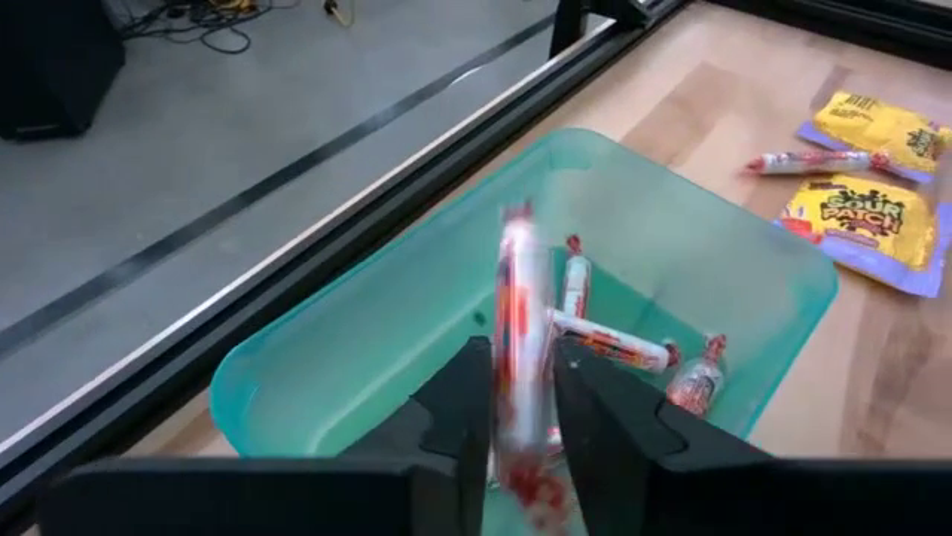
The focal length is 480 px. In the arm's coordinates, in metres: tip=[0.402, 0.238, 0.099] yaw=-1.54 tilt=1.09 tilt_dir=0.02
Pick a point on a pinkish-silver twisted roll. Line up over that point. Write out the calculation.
Pinkish-silver twisted roll: pixel (515, 322)
Spot straight below the gripper: (524, 356)
Error right in the picture ≈ -0.003 m
Error up in the picture ≈ 0.004 m
Picture right, in the arm's axes = (cos(yaw), sin(yaw)) = (cos(-1.54), sin(-1.54)) = (0.031, -1.000)
Picture up, in the arm's axes = (-sin(yaw), cos(yaw)) = (1.000, 0.031)
Move = error right · picture right + error up · picture up = -0.003 · (0.031, -1.000) + 0.004 · (1.000, 0.031) = (0.004, 0.003) m
New position = tip + move = (0.402, 0.238) + (0.004, 0.003) = (0.406, 0.241) m
Distance to move = √(0.004² + 0.003²) = 0.005 m
Already lined up (within 0.02 m)? 0.005 < 0.02, so yes
